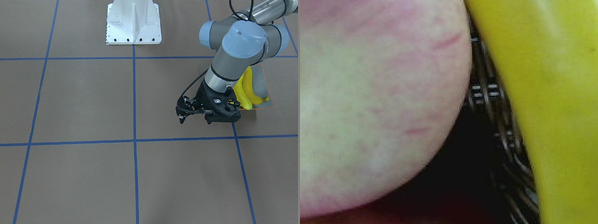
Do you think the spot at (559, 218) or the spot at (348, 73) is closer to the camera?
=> the spot at (348, 73)
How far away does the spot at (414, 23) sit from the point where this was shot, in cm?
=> 10.0 centimetres
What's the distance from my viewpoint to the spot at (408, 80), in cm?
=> 10.2 centimetres
